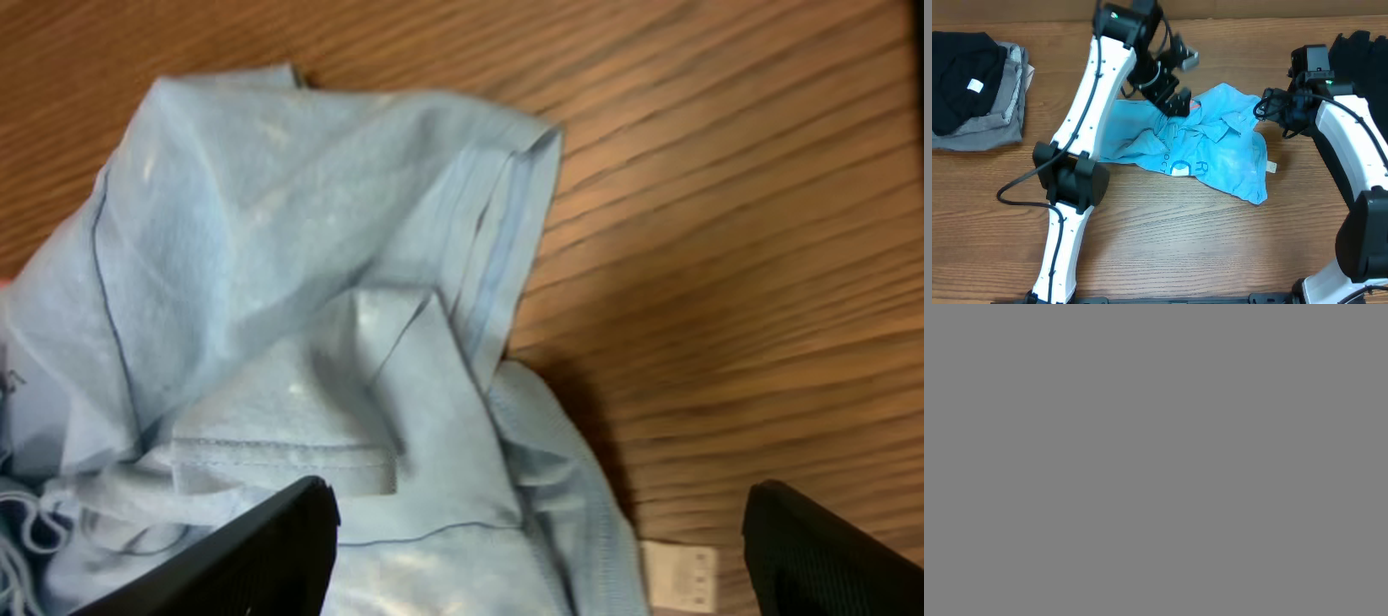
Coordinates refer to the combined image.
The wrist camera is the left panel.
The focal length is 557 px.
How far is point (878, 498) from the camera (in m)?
0.189
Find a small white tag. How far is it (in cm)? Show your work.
Pixel: (682, 573)
Opposite edges: (645, 578), (718, 578)
Size in pixels = 718 - 645 = 73 px
Physical size: about 2.6 cm
Distance from the camera = focal length * physical size / size in pixels = 557 * 2.6 / 73 = 19.8 cm
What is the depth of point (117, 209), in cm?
17.7
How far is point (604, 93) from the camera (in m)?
0.185
